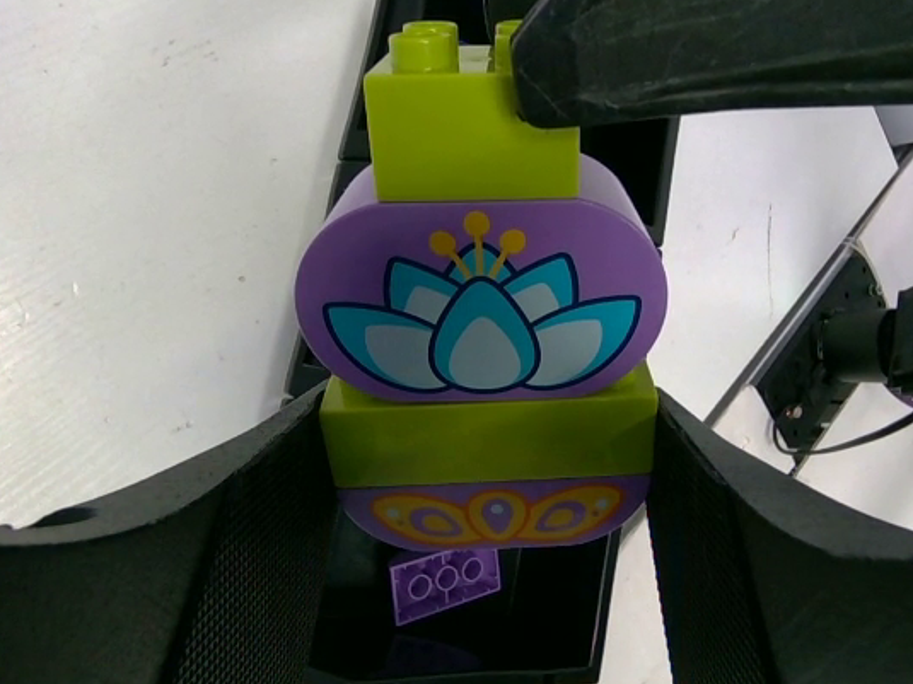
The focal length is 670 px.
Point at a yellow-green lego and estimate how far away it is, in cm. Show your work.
Location: (598, 435)
Edge pixels: (323, 433), (654, 419)
Apparent span = √((654 − 323)² + (433 − 419)²) = 331 px
Actual span ≈ 6.3 cm
Distance from the camera = focal length × actual span / apparent span = 670 × 6.3 / 331 = 12.8 cm
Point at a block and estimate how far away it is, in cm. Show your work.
Location: (446, 580)
Edge pixels: (393, 595), (498, 572)
Apparent span = √((498 − 393)² + (595 − 572)²) = 107 px
Actual span ≈ 6.2 cm
Distance from the camera = focal length × actual span / apparent span = 670 × 6.2 / 107 = 38.8 cm
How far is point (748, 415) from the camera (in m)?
0.53
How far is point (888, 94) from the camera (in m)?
0.09
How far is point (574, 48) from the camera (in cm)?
8.9
